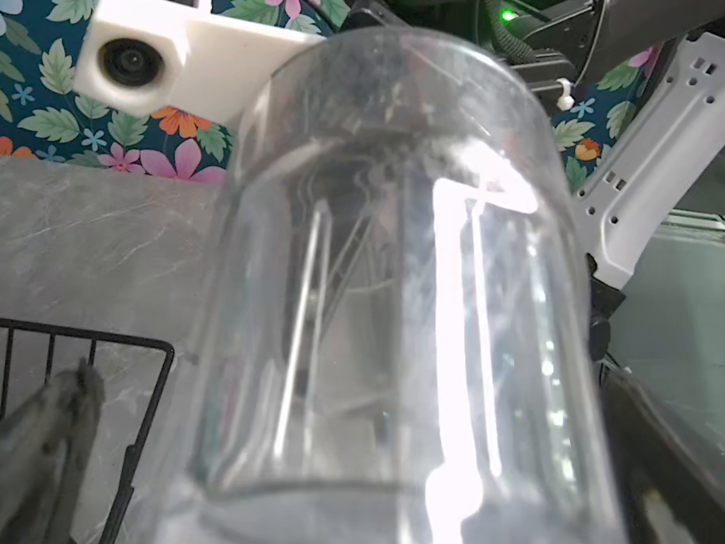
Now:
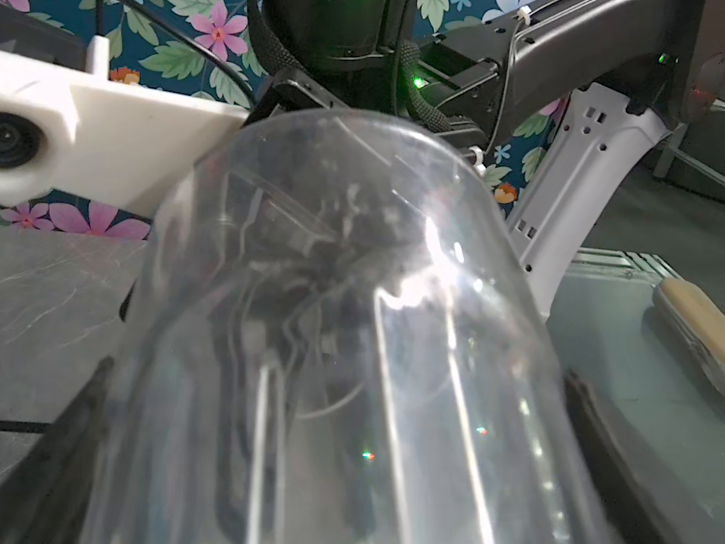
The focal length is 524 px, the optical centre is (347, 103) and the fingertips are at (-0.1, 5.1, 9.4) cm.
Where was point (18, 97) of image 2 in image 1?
[142, 27]
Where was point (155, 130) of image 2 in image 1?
[248, 57]
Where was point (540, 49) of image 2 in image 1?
out of view
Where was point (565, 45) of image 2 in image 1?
out of view
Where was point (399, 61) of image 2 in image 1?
out of view
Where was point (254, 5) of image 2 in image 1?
out of view
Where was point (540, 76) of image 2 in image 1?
[641, 16]
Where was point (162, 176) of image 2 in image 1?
[244, 100]
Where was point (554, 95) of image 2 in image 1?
[652, 40]
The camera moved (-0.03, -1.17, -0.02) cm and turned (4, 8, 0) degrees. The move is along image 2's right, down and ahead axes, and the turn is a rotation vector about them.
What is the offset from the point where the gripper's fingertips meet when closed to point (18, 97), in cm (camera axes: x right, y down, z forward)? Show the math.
In image 1: (142, 27)
Lens distortion: small, but non-square pixels can throw off triangulation
Depth ≈ 14.0 cm
Right of the camera = (x - centre x) × depth / focal length = (18 - 347) × 14.0 / 524 = -8.8 cm
Down from the camera = (y - centre y) × depth / focal length = (97 - 103) × 14.0 / 524 = -0.2 cm
Offset = (right, down, depth) - fingertips = (-8.8, -0.2, 14.0) - (-0.1, 5.1, 9.4) = (-8.7, -5.3, 4.6) cm
Between the fingers? no
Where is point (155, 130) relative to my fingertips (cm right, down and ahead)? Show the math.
In image 1: (248, 57)
Lens distortion: small, but non-square pixels can throw off triangulation
Depth ≈ 16.7 cm
Right of the camera = (x - centre x) × depth / focal length = (155 - 347) × 16.7 / 524 = -6.1 cm
Down from the camera = (y - centre y) × depth / focal length = (130 - 103) × 16.7 / 524 = 0.9 cm
Offset = (right, down, depth) - fingertips = (-6.1, 0.9, 16.7) - (-0.1, 5.1, 9.4) = (-6.0, -4.2, 7.3) cm
Between the fingers? no
